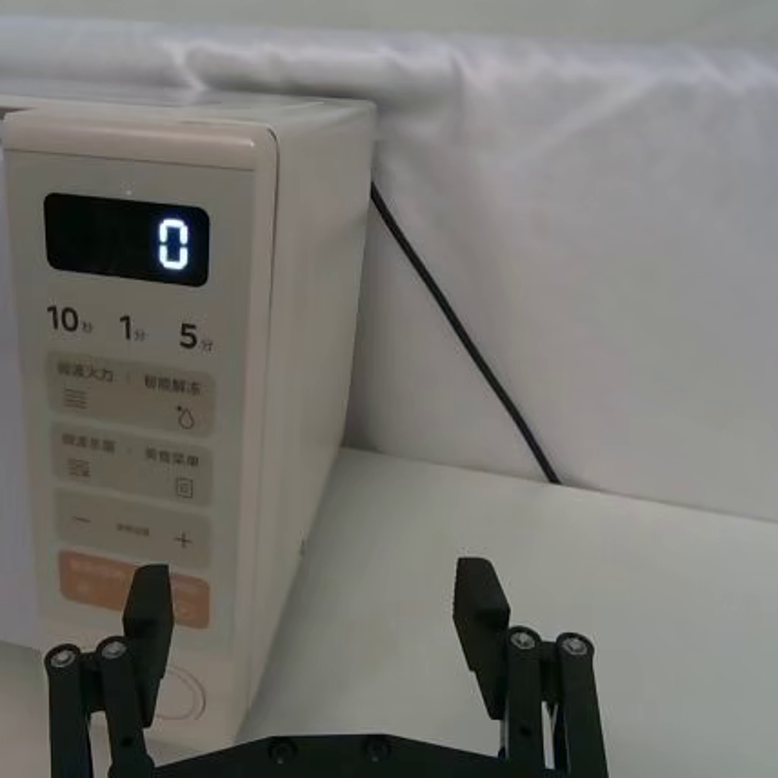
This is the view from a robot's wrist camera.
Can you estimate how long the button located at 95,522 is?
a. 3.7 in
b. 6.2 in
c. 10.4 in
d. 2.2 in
d
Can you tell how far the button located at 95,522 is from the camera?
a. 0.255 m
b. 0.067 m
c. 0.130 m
a
